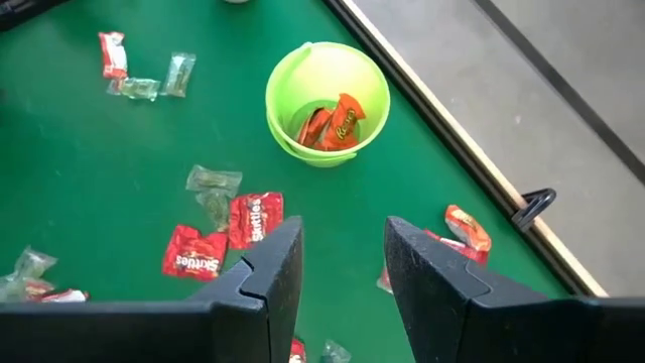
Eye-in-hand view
Is the red wrapper located at <196, 252> located at the right of the gripper, in this picture? Yes or no? no
Alignment to the lime basket located at <326, 70>, two components please: lateral and vertical. In inches, please. Number only. Use signs: + is right and down. (-0.1, -1.5)
Estimate the camera's range to the red wrapper located at <196, 252>. In inches, please. Number only. 17.3
For the red wrapper located at <196, 252>, give the up-or-down offset from the gripper's boresight in the wrist image. In inches, please. Number only. Count down as positive. 7.6
How far to go forward till I'm level with the lime basket located at <326, 70> in inches? Number only. 14.5
